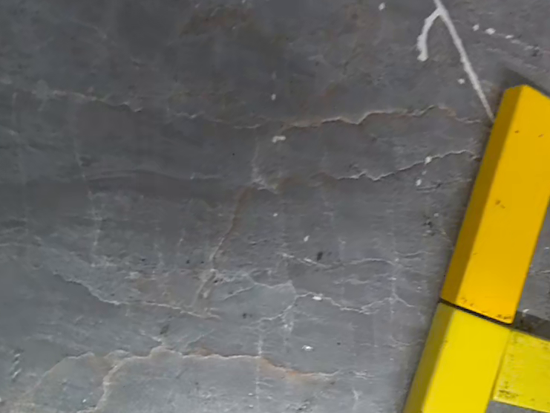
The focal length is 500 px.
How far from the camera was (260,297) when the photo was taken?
0.626ft

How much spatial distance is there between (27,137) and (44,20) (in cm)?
3.6

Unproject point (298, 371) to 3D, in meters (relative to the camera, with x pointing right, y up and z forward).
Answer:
(0.011, -0.061, 0.194)

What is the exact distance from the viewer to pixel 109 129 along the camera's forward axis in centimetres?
18.2

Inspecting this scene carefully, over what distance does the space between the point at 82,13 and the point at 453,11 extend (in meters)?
0.14

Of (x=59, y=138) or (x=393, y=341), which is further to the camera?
(x=393, y=341)

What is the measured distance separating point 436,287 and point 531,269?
49 millimetres

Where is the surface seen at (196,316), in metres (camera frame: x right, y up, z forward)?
(-0.026, -0.038, 0.187)

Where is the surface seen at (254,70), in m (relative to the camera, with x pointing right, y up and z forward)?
(-0.005, 0.046, 0.190)

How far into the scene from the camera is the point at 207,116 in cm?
18.7

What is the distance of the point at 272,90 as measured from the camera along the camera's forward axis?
7.50 inches

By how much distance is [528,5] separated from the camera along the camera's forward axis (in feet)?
0.68

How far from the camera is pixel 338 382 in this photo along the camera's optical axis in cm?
19.7

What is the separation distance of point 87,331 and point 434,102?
15.3 cm

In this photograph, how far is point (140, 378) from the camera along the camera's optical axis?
184 mm

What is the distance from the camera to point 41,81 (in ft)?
0.59

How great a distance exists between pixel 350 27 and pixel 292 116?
40 millimetres

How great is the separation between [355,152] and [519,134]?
0.07 meters

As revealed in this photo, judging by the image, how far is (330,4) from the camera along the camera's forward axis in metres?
0.19
